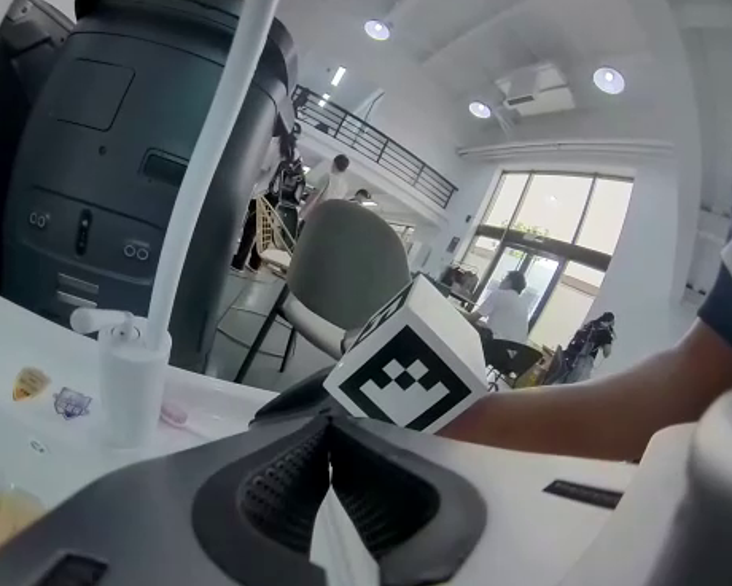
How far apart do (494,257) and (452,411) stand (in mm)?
5953

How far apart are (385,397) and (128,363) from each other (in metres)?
0.17

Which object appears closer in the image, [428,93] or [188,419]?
[188,419]

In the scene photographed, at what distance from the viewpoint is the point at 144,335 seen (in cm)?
12.2

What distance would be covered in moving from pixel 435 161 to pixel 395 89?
1963 mm

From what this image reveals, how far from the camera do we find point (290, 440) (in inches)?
2.96

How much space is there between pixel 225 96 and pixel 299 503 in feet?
0.63

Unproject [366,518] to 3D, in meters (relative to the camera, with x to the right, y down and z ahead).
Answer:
(0.004, 0.088, 0.074)

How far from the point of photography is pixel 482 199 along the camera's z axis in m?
5.56

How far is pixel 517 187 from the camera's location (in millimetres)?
5146

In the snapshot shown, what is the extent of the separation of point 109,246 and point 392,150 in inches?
239.90

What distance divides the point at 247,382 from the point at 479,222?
6.23 m

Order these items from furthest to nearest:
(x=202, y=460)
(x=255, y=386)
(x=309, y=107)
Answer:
(x=309, y=107), (x=255, y=386), (x=202, y=460)

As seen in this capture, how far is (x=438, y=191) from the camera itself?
6085mm

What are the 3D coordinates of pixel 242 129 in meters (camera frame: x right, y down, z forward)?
(-0.215, -0.304, 0.356)

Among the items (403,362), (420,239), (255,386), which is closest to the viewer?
(403,362)

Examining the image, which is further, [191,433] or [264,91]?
[264,91]

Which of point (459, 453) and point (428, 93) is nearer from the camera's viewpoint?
point (459, 453)

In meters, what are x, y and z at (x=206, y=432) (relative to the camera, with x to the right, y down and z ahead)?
(-0.156, 0.142, 0.188)

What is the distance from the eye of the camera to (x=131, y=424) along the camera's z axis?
124 millimetres

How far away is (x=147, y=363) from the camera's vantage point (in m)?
0.12

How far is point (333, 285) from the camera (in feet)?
1.82

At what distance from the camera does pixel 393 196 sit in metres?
5.78
